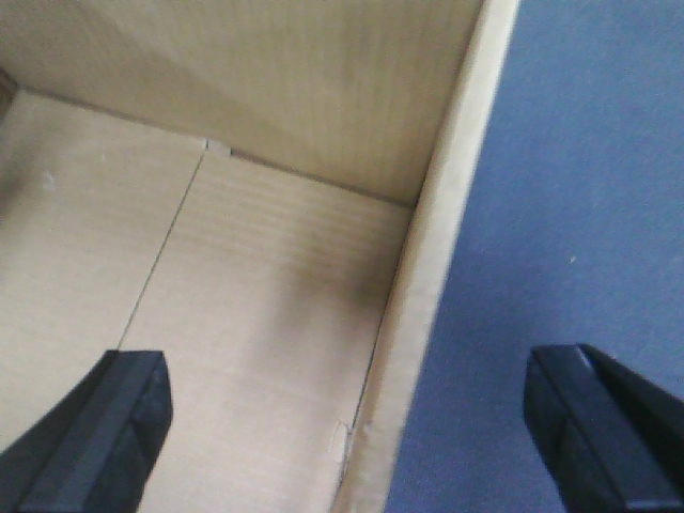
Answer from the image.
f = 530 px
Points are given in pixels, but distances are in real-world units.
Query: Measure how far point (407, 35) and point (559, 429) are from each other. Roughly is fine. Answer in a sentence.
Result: In the real scene, point (407, 35) and point (559, 429) are separated by 14 cm, point to point.
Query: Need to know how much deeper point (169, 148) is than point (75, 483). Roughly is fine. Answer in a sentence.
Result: The depth of point (169, 148) exceeds that of point (75, 483) by 26 cm.
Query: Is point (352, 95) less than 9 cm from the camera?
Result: no
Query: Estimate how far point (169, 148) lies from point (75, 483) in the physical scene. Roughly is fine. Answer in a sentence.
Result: A straight line from point (75, 483) to point (169, 148) would be 28 cm long.
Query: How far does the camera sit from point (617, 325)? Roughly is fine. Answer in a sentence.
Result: The camera sees point (617, 325) at a depth of 37 cm.
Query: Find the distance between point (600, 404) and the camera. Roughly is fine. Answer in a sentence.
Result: From the lens, point (600, 404) is about 9 cm away.
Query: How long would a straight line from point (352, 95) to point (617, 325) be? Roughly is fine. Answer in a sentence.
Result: Point (352, 95) and point (617, 325) are 26 cm apart.
